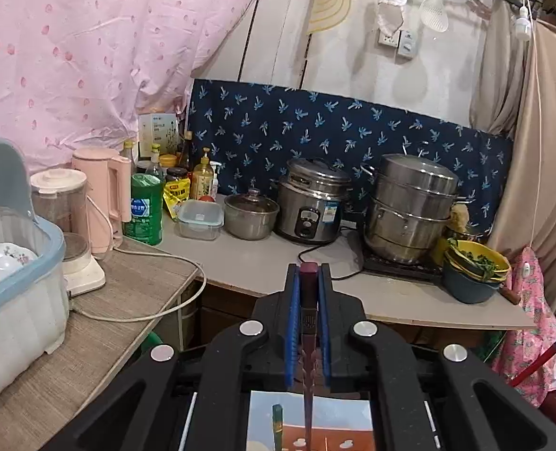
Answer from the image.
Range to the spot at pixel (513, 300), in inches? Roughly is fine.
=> Around 30 inches.
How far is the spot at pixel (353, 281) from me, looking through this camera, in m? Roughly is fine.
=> The camera is 0.82 metres from the spot at pixel (353, 281).
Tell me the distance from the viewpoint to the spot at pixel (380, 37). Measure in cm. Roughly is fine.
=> I'd say 99 centimetres.
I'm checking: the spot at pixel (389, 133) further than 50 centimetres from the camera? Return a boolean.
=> True
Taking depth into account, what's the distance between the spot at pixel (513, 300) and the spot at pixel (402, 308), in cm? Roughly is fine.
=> Roughly 49 centimetres.
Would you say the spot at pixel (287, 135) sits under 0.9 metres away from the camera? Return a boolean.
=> False
